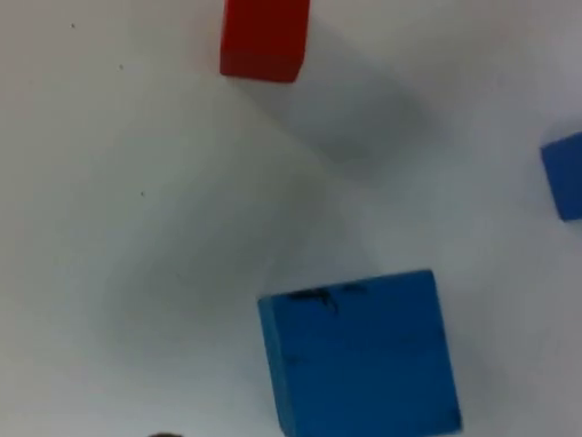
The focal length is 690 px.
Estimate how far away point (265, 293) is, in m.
0.26
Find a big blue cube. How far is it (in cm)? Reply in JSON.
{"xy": [361, 360], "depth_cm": 20.7}
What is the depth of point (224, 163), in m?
0.26
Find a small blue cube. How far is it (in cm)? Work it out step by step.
Location: (565, 174)
Opposite edges: (561, 138), (561, 219)
Size in pixels = 219 - 138 = 81 px
Physical size ≈ 3.1 cm
Distance = focal length * physical size / size in pixels = 690 * 3.1 / 81 = 26.4 cm
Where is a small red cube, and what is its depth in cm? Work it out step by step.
Location: (264, 39)
Opposite edges: (222, 34), (305, 42)
Size in pixels = sqrt((305 - 222)^2 + (42 - 34)^2) = 83 px
Physical size ≈ 2.8 cm
Distance = focal length * physical size / size in pixels = 690 * 2.8 / 83 = 23.3 cm
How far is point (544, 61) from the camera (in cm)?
26.5
